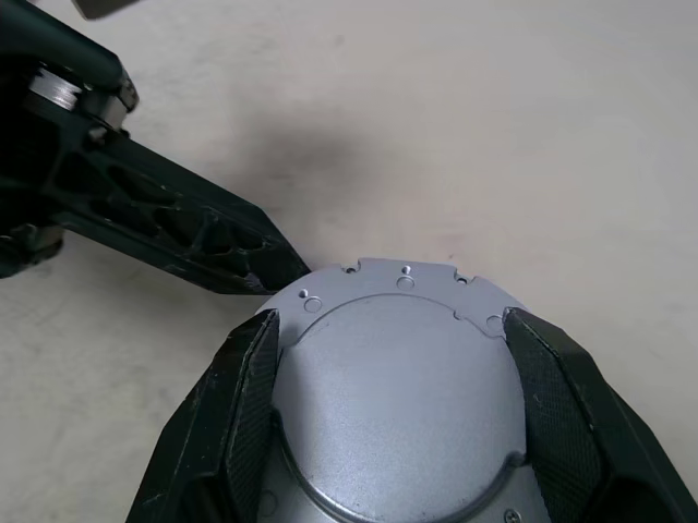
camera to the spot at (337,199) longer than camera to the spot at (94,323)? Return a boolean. true
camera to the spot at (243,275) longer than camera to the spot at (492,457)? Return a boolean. true
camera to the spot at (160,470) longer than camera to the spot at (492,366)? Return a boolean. false
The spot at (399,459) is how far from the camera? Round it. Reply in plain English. The depth at the spot at (399,459) is 8 centimeters.
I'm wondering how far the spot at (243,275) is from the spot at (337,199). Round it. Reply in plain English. The segment joining the spot at (337,199) and the spot at (243,275) has a length of 6 centimeters.
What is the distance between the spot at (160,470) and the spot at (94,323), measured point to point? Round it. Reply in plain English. The 3D distance between the spot at (160,470) and the spot at (94,323) comes to 8 centimeters.
